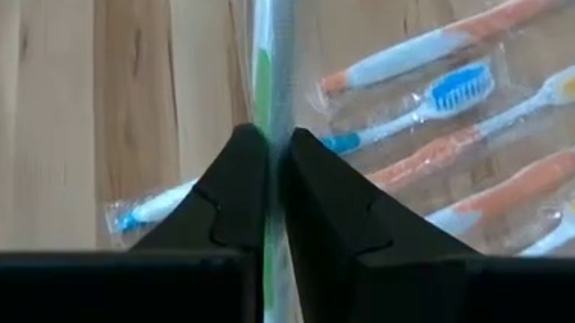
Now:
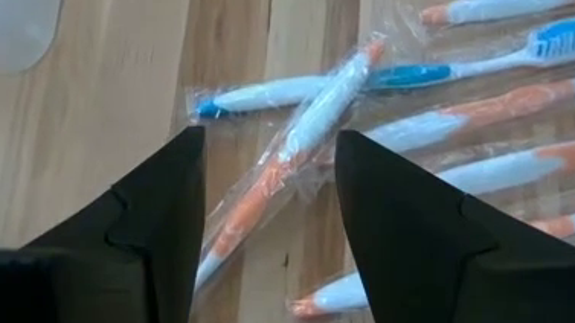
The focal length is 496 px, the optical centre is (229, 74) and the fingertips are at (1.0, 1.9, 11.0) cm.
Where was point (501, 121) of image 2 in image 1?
[417, 181]
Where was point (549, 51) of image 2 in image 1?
[447, 102]
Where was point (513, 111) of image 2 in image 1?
[426, 170]
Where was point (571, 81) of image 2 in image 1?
[474, 127]
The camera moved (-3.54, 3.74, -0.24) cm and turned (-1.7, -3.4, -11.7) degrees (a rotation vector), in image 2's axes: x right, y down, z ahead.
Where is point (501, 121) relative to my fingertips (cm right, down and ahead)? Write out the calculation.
Same point in image 1: (417, 181)
Lens distortion: small
Corrected for the turn = (417, 181) rotated by (1.7, 3.4, 11.7) degrees = (425, 207)
Shift in y = 207 - 121 = 86 px
Pixels from centre = 207 - 74 = 133 px
Depth = (focal length · move down - pixels from centre · move ahead) / shift = (496 · 3.74 - 133 · (-0.24)) / 86 = (1855.04 - (-31.92)) / 86 = 1886.96 / 86 = 21.9 cm
Right of the camera = (x - centre x) · depth / focal length = (501 - 229) · 21.9 / 496 = 12.0 cm
Down from the camera = (y - centre y) · depth / focal length = (121 - 74) · 21.9 / 496 = 2.1 cm
From the fingertips = (right, down, depth) - fingertips = (12.0, 2.1, 21.9) - (1.0, 1.9, 11.0) = (11.0, 0.2, 10.9) cm
If I closed now, would that point be between the fingertips? no
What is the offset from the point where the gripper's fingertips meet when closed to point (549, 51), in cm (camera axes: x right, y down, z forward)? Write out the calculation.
Same point in image 1: (447, 102)
Lens distortion: small
Corrected for the turn = (447, 102) rotated by (1.7, 3.4, 11.7) degrees = (473, 136)
Shift in y = 136 - 51 = 85 px
Pixels from centre = 136 - 74 = 62 px
Depth = (focal length · move down - pixels from centre · move ahead) / shift = (496 · 3.74 - 62 · (-0.24)) / 85 = (1855.04 - (-14.88)) / 85 = 1869.92 / 85 = 22.0 cm
Right of the camera ≈ 14.4 cm
Down from the camera ≈ -1.1 cm
From the fingertips = (right, down, depth) - fingertips = (14.4, -1.1, 22.0) - (1.0, 1.9, 11.0) = (13.4, -3.0, 11.0) cm
If I closed now, would that point be between the fingertips? no
